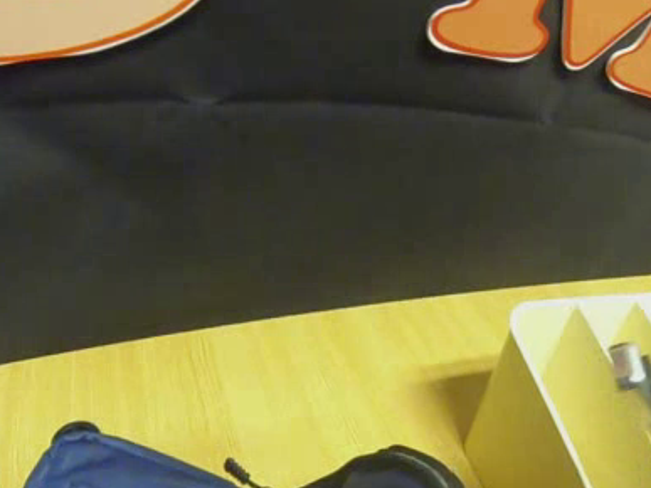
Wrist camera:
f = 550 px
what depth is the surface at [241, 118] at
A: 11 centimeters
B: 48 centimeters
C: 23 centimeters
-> B
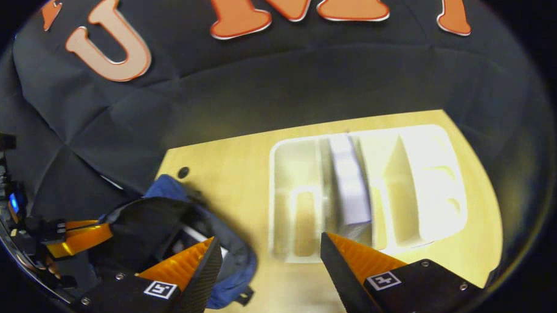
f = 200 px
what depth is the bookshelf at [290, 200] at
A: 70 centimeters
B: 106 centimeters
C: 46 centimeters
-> C
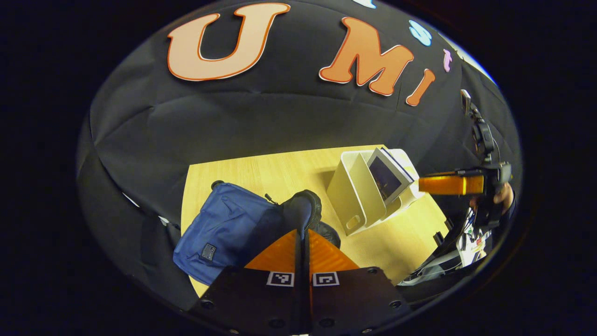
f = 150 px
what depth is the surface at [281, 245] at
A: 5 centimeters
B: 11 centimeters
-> B
